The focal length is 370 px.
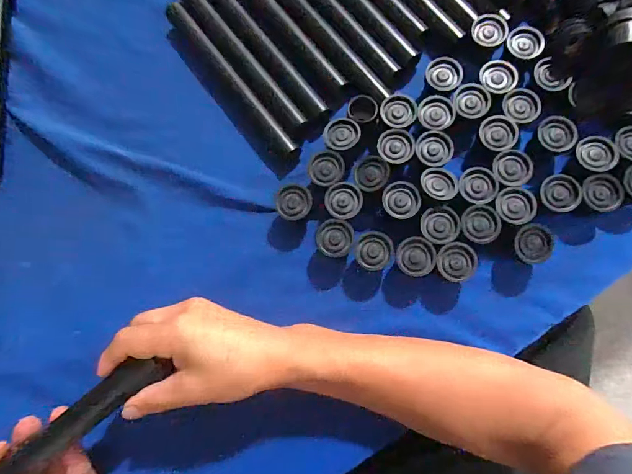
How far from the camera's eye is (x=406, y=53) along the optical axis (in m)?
0.380

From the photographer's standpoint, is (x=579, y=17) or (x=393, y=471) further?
(x=393, y=471)

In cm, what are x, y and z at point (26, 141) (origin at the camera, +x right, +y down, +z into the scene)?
(-31.2, -10.4, 42.4)

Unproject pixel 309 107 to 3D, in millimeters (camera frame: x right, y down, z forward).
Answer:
(-6, -131, 381)

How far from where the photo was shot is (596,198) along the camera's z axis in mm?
323

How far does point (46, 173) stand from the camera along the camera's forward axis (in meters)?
0.418

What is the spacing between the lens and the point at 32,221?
41.0cm

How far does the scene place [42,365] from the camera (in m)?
0.392

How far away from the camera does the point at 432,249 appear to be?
332mm

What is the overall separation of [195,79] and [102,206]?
17.0 cm

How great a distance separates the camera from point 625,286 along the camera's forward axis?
0.915 m

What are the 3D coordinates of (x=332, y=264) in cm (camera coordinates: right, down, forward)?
(1.7, 2.7, 37.0)

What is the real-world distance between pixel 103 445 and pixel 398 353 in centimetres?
28.3

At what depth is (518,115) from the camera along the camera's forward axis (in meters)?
0.346

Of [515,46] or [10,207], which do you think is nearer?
[515,46]

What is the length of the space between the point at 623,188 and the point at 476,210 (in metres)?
0.129

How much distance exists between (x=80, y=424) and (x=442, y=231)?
33.4 cm

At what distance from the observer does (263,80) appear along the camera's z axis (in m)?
0.392

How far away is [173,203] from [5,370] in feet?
0.758

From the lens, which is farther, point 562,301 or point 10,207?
point 10,207

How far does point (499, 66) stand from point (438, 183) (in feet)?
0.440
